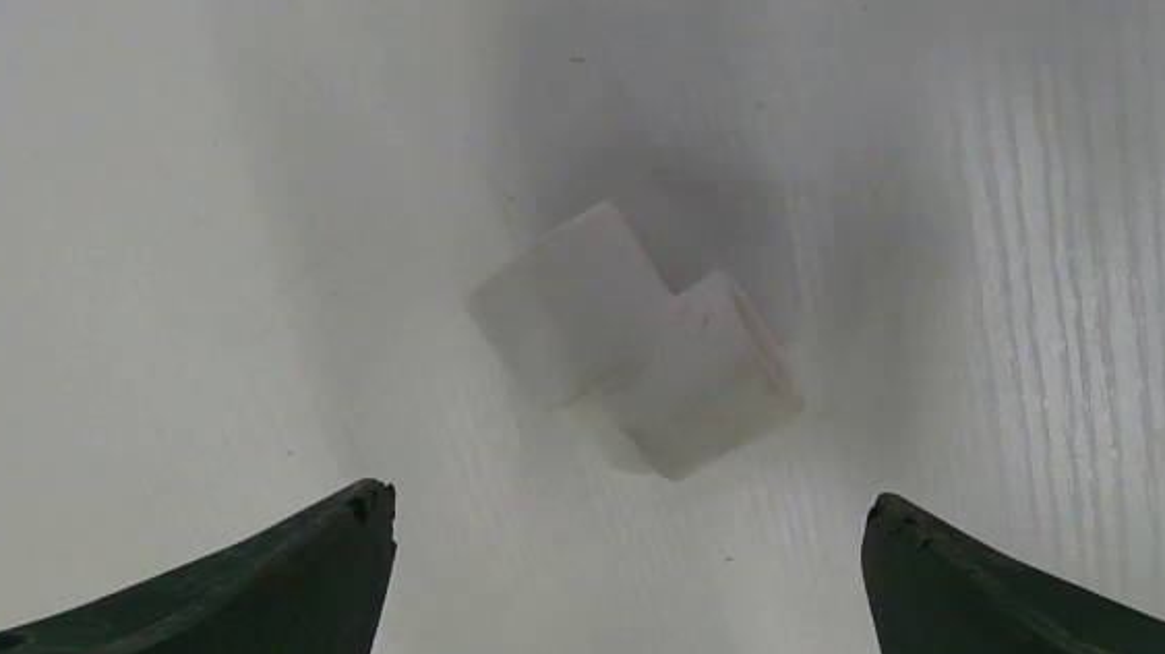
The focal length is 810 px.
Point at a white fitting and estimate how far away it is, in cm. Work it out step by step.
Position in the image: (669, 375)
Edges: (552, 234), (718, 456)
Size in pixels = √((718 − 552)² + (456 − 234)²) = 277 px
Actual size ≈ 5.4 cm
Depth = focal length × actual size / size in pixels = 810 × 5.4 / 277 = 15.8 cm
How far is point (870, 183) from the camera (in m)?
0.17
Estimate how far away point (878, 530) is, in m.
0.14
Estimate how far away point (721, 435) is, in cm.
16.0
